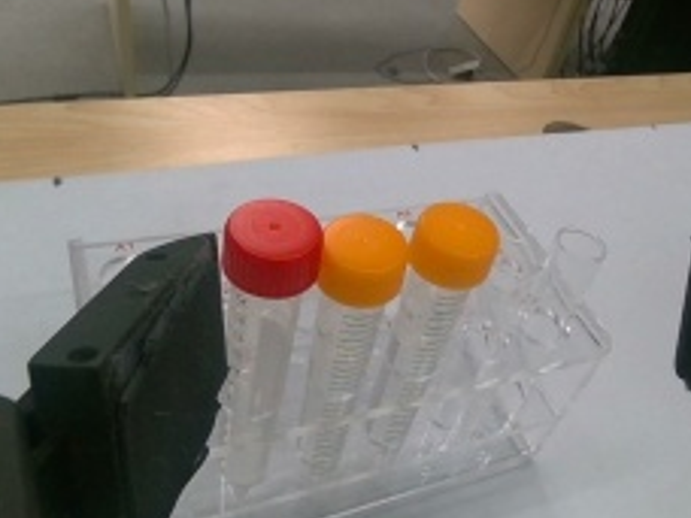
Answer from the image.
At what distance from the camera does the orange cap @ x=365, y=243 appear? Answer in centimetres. About 14.8 cm
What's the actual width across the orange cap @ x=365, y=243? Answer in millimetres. About 18 mm
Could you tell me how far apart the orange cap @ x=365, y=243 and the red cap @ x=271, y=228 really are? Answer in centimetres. About 2.2 cm
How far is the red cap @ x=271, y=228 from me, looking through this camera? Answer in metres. About 0.138 m
